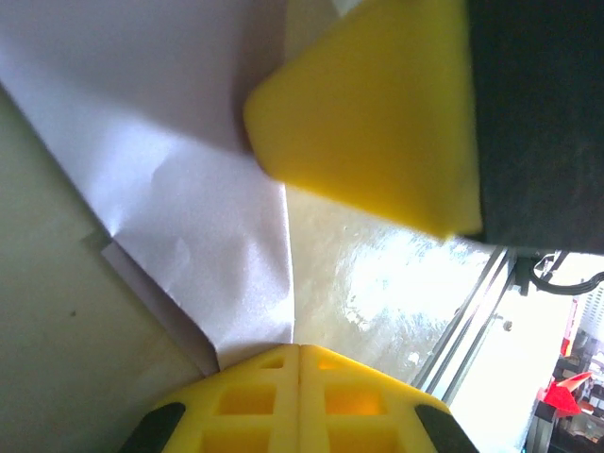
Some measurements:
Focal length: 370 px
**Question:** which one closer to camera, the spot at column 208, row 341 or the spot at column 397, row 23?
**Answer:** The spot at column 397, row 23.

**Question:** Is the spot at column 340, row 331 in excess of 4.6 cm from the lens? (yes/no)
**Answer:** Yes.

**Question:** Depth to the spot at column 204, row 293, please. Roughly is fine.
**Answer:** ~7 cm.

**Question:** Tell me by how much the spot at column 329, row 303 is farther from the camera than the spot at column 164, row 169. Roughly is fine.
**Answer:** ~4 cm.

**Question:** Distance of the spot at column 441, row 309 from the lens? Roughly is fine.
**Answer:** ~17 cm.

